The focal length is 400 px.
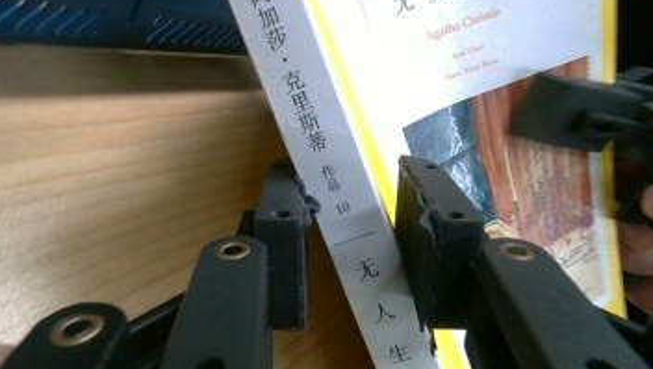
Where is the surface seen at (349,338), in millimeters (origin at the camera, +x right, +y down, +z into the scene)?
(10, 64, 166)

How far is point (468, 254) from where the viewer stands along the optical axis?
8.0 cm

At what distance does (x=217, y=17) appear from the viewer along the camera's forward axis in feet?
0.65

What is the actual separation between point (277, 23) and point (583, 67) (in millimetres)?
123

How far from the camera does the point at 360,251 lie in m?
0.10

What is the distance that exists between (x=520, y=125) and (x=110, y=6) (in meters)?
0.16

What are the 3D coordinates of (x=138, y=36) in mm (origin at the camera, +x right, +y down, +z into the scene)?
(-83, -65, 178)

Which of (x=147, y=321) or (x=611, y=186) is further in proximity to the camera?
(x=611, y=186)

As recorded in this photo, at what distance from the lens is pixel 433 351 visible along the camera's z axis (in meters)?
0.10

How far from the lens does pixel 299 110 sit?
0.10 metres

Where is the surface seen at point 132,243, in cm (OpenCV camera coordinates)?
(-6.4, 2.0, 13.3)

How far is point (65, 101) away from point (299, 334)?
123 millimetres

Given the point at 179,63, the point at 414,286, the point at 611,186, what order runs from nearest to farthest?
the point at 414,286
the point at 611,186
the point at 179,63

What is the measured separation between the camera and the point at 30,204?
120mm

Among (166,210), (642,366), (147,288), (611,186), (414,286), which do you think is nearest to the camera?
(642,366)

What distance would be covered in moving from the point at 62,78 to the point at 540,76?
0.17m

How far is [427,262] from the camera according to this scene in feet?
0.28

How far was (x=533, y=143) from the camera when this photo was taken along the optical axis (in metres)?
0.16

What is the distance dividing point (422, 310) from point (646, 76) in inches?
7.11

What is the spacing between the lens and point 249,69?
0.23m

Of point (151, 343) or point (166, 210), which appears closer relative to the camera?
point (151, 343)

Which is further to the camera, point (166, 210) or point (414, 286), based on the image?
point (166, 210)

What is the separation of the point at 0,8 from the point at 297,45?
0.11m
